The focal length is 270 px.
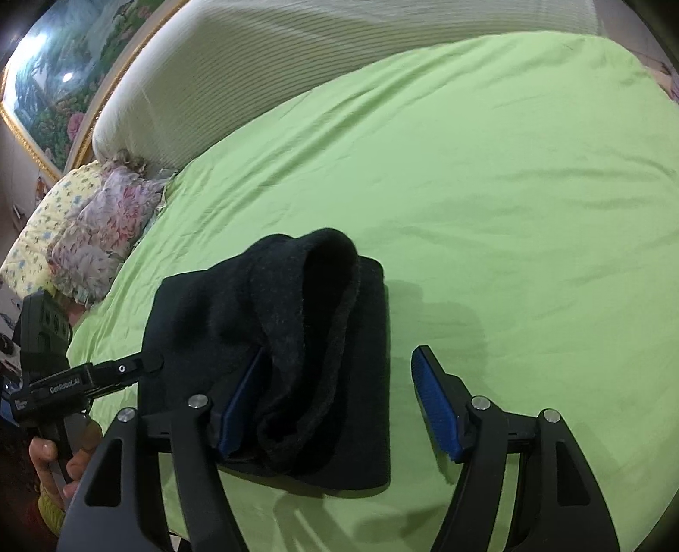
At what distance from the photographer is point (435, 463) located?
10.5cm

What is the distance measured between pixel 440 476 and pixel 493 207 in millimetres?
182

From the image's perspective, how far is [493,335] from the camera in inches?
5.09

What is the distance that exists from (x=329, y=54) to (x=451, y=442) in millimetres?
563

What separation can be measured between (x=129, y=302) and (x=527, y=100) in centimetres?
71.3

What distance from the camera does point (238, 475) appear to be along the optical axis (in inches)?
5.78

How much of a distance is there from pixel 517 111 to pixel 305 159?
0.280m

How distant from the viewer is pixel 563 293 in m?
0.114

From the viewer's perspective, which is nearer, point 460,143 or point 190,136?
point 460,143

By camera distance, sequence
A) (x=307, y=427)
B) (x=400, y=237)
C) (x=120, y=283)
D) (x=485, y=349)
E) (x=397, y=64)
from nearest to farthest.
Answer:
(x=307, y=427), (x=485, y=349), (x=400, y=237), (x=397, y=64), (x=120, y=283)

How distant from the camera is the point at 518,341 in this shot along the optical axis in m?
0.119

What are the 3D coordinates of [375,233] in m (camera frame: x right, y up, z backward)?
(0.029, 0.035, -0.211)

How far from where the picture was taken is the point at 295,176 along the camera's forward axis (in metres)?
0.329

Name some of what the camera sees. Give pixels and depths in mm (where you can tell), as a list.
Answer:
- gold-framed painting (52,83)
- pants (315,340)
- striped white padded headboard (341,51): 364 mm

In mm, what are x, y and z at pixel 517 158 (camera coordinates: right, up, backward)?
(158, 104, -179)

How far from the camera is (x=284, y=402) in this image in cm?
10.1

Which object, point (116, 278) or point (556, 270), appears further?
point (116, 278)

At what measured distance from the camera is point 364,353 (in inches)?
5.41
